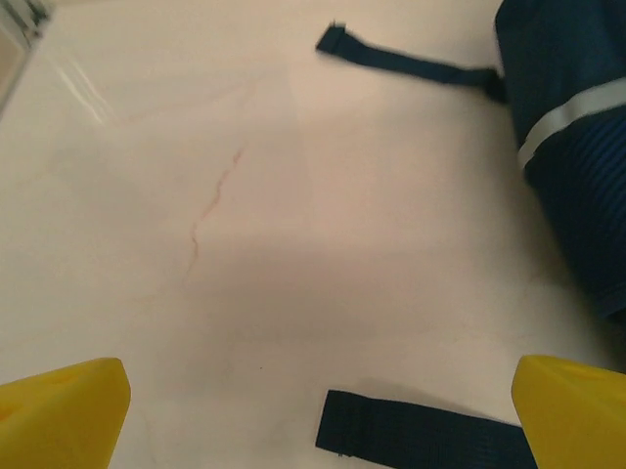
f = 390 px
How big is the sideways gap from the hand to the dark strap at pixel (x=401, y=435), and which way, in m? It's 0.036 m right.
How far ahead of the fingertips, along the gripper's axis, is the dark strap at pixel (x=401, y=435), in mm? 41 mm or so.
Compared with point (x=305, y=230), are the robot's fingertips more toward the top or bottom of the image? The robot's fingertips are closer to the bottom edge than point (x=305, y=230).
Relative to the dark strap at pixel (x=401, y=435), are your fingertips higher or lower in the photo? The fingertips are higher in the photo.
